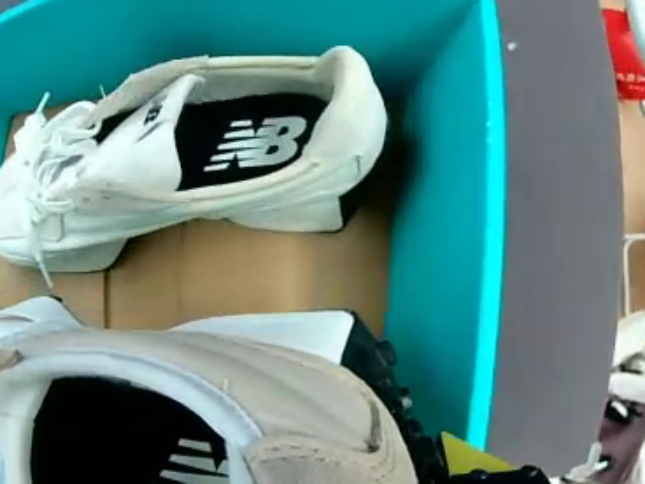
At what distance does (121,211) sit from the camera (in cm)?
15.5

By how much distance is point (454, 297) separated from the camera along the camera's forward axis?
0.468 ft

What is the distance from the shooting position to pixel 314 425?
65 mm

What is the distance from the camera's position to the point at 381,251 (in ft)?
0.838

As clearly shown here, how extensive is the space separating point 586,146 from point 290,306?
0.975 ft

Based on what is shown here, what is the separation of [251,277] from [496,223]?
0.170 m

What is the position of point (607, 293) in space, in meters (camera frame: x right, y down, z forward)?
(0.265, 0.042, 0.272)

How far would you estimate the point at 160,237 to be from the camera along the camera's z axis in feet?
0.813

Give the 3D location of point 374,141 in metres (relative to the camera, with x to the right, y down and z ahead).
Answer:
(0.022, -0.046, 0.164)

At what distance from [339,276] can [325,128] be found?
129 mm

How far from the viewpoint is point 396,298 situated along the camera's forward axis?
0.757 feet

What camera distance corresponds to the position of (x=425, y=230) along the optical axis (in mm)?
186

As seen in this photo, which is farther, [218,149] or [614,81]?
[614,81]

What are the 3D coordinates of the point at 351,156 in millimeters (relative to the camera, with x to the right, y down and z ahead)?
(12, -38, 161)

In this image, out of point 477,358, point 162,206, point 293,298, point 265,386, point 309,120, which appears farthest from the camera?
point 293,298

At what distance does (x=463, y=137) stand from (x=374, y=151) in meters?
0.044

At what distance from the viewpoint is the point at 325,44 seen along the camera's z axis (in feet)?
0.624

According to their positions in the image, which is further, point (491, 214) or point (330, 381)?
point (491, 214)

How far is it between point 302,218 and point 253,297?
2.52 inches

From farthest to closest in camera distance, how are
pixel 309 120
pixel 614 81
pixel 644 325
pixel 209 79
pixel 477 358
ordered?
pixel 644 325, pixel 614 81, pixel 309 120, pixel 209 79, pixel 477 358

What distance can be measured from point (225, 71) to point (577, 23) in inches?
14.38

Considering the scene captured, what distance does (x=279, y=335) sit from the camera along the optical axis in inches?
4.60

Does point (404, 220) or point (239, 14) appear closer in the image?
point (239, 14)
